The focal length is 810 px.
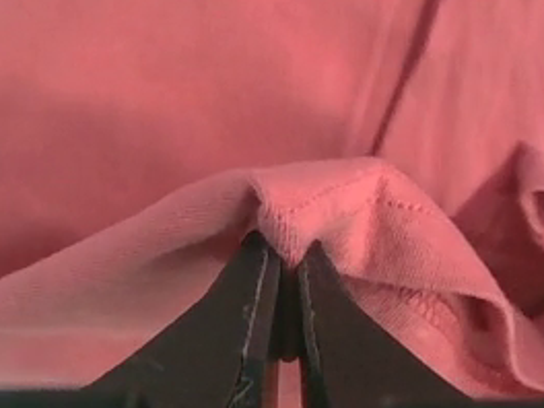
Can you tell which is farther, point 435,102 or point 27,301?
point 435,102

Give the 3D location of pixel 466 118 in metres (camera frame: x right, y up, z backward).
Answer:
(0.071, 0.031, -0.292)

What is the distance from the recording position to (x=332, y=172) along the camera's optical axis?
14.2cm

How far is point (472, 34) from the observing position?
0.283 metres

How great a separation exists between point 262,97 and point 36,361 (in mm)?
102

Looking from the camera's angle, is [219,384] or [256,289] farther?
[256,289]

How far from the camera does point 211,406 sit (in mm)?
75

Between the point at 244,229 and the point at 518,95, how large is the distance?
185mm

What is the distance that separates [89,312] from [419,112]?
148 millimetres

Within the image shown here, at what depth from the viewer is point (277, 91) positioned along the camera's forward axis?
25.4cm

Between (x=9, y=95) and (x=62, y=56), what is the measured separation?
0.058ft

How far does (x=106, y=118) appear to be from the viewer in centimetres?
23.0

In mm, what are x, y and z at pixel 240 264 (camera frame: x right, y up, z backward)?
(-5, -9, -126)

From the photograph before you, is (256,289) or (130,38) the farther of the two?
(130,38)

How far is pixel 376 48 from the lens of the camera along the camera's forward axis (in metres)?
0.267

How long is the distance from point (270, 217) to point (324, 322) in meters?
0.035

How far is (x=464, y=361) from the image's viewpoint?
16.9 cm

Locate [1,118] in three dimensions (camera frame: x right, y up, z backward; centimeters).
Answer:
(-7.3, 2.3, -21.7)

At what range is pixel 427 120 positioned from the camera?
11.19 inches

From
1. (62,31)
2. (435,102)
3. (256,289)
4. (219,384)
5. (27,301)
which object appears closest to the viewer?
(219,384)

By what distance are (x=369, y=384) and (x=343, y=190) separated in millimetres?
62

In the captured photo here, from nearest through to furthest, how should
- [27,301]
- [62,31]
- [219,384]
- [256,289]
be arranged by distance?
1. [219,384]
2. [256,289]
3. [27,301]
4. [62,31]

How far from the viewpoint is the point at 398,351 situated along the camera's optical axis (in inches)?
3.61
